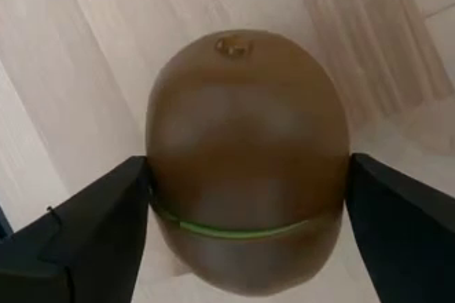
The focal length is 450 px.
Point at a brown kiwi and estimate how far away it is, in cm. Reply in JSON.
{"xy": [246, 164], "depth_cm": 9.5}
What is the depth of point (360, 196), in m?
0.095
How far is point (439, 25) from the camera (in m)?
0.107
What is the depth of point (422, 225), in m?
0.073
